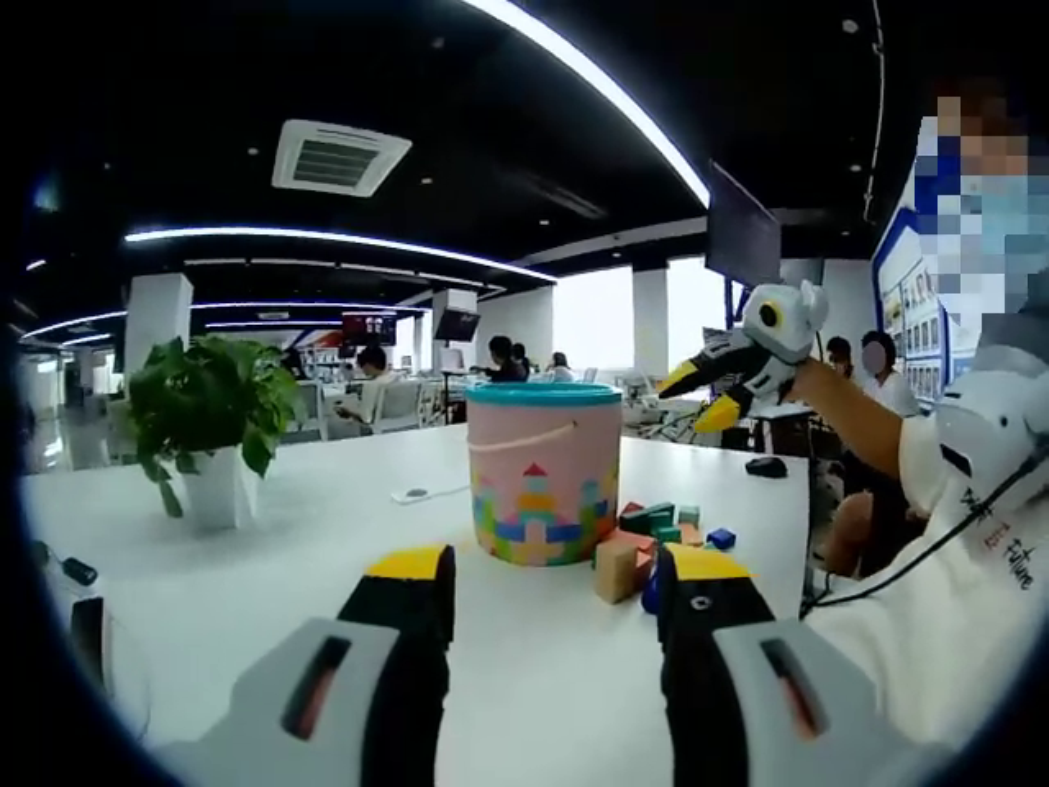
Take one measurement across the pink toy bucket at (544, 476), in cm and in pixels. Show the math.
Actual span: about 17.8 cm
Edge pixels: (469, 473), (618, 473)
Span in the image = 618 - 469 = 149 px
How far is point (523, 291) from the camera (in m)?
6.316
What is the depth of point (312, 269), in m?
4.507
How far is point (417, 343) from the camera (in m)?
5.907
